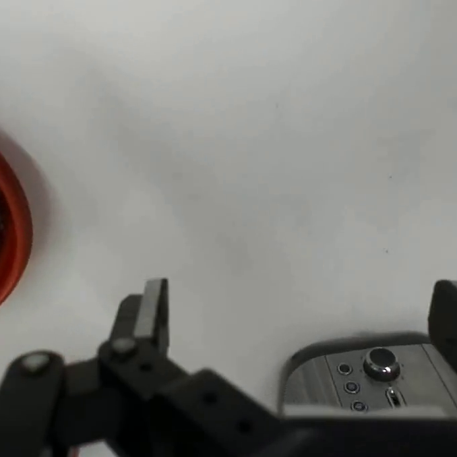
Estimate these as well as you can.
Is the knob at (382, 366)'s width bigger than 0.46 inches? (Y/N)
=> Y
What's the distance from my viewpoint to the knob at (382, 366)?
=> Roughly 394 millimetres from the viewpoint.
